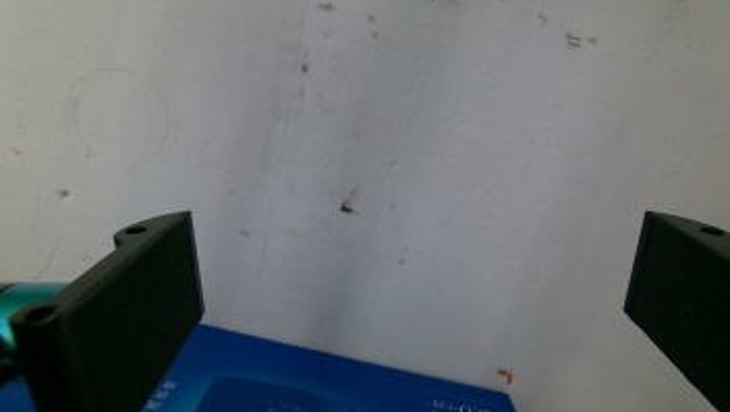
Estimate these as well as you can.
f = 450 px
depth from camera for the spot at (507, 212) Depth: 24.2 centimeters.
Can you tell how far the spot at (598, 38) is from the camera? That's 22.7 centimeters.
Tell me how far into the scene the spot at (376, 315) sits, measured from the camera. 25.4 centimeters from the camera.
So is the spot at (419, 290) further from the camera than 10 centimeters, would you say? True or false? true
